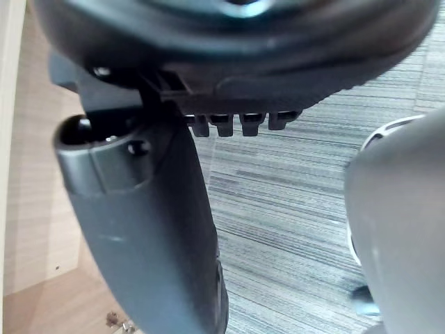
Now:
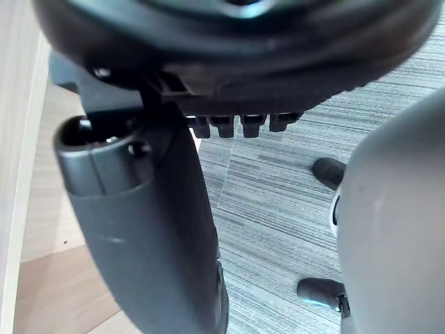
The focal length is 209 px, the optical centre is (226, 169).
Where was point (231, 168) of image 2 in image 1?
[212, 184]
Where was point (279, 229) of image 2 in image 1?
[262, 241]
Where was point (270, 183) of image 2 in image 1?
[249, 197]
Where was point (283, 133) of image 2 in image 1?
[257, 148]
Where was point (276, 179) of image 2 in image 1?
[254, 193]
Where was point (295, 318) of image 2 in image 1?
[282, 328]
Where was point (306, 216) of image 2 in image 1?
[285, 227]
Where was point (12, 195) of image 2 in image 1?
out of view
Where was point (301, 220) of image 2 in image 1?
[281, 231]
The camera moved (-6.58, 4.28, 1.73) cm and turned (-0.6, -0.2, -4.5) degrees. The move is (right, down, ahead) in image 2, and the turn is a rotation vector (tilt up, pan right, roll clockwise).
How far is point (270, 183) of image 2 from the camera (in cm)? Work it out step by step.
Match in image 1: (249, 197)
Lens distortion: small
With the camera's turn undone = (249, 197) rotated by (0.6, 0.2, 4.5) degrees = (248, 197)
Disparity in x = 248 - 270 = -22 px
Pixels from centre = 248 - 226 = 22 px
Depth = (focal length * move right - pixels from centre * move ahead) / disparity = (209 * (-6.58) - 22 * 1.73) / (-22) = (-1375.22 - 38.06) / (-22) = -1413.28 / (-22) = 64.2 cm
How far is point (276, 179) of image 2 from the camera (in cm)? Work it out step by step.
Match in image 1: (254, 193)
Lens distortion: small
With the camera's turn undone = (254, 193) rotated by (0.6, 0.2, 4.5) degrees = (253, 193)
Disparity in x = 253 - 276 = -23 px
Pixels from centre = 253 - 226 = 27 px
Depth = (focal length * move right - pixels from centre * move ahead) / disparity = (209 * (-6.58) - 27 * 1.73) / (-23) = (-1375.22 - 46.71) / (-23) = -1421.93 / (-23) = 61.8 cm
